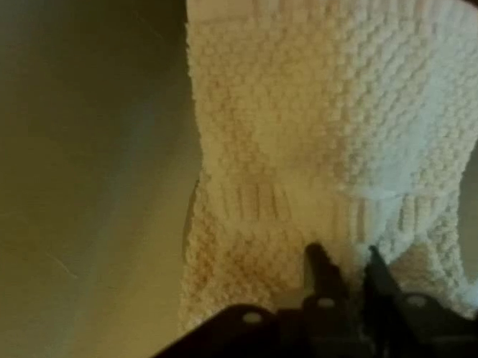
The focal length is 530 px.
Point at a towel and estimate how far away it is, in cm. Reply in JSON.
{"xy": [340, 97], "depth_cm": 14.6}
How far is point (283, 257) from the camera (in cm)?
16.5
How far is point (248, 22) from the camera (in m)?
0.15
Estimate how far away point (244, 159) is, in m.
0.16
